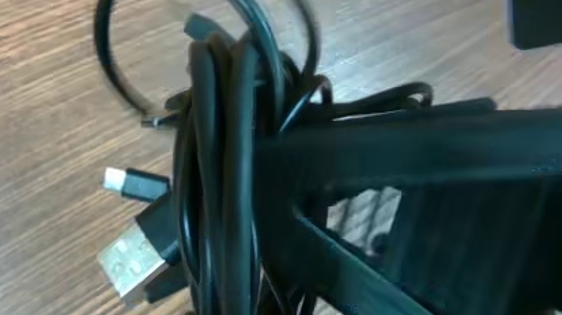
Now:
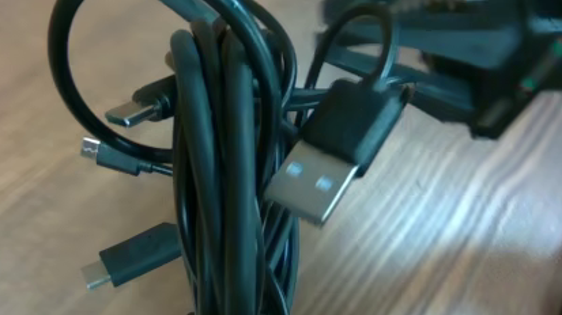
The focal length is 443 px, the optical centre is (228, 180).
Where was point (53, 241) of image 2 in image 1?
out of view
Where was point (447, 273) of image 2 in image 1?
hidden
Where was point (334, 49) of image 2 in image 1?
moved
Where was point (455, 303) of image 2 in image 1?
out of view
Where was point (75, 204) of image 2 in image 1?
out of view
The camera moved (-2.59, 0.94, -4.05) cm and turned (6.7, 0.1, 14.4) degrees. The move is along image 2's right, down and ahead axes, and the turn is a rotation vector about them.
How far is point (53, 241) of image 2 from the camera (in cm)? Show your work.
Match in image 1: out of view, so can't triangulate
Depth by eye ≈ 24.5 cm
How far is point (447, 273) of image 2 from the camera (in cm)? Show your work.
Match in image 1: hidden, so can't triangulate
Depth by eye ≈ 33.4 cm
